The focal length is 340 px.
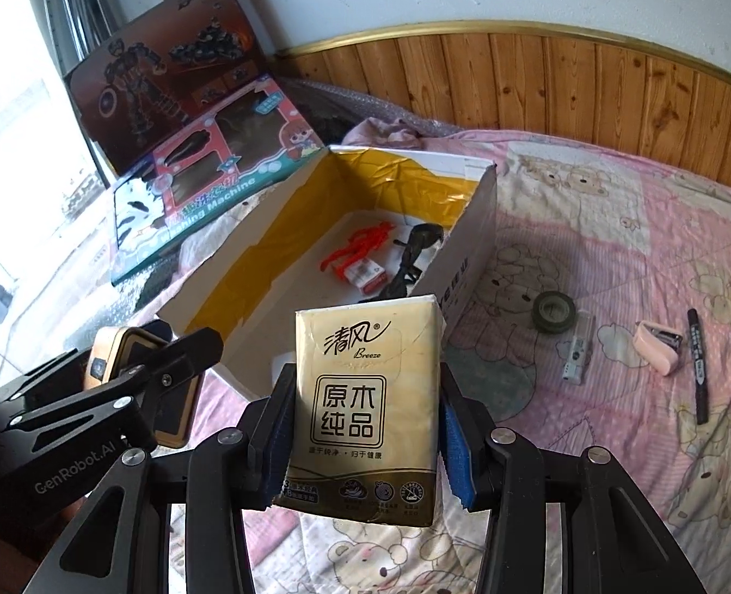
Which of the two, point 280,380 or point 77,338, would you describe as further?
point 77,338

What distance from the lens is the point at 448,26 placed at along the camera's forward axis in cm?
42.8

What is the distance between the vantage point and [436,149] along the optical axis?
57.2 cm

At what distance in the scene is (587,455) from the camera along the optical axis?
0.204 feet

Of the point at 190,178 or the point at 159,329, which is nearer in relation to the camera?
the point at 159,329

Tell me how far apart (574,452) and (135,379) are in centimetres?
30.5

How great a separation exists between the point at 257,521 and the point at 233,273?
26.3 centimetres

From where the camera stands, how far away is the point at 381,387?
9.7 cm

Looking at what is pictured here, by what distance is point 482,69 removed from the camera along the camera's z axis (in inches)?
18.32

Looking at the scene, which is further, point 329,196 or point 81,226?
point 81,226

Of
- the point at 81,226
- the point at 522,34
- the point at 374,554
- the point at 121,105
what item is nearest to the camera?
the point at 374,554

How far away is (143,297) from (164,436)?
474 mm

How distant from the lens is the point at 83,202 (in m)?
3.98

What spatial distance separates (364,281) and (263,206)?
0.15 metres

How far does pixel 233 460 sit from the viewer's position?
6.8 cm

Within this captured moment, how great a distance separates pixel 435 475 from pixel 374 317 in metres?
0.05

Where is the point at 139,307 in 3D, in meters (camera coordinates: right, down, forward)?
(-0.384, 0.022, 0.478)

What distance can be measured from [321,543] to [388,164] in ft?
1.32

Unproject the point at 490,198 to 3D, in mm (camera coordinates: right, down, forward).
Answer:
(124, -97, 307)

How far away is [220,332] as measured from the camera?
0.36 meters

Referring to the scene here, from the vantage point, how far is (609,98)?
36.9 cm

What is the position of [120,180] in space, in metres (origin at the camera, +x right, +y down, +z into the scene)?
(-0.575, -0.267, 0.595)

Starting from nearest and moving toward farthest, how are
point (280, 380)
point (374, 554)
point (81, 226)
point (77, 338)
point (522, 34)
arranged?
point (280, 380) < point (374, 554) < point (522, 34) < point (77, 338) < point (81, 226)
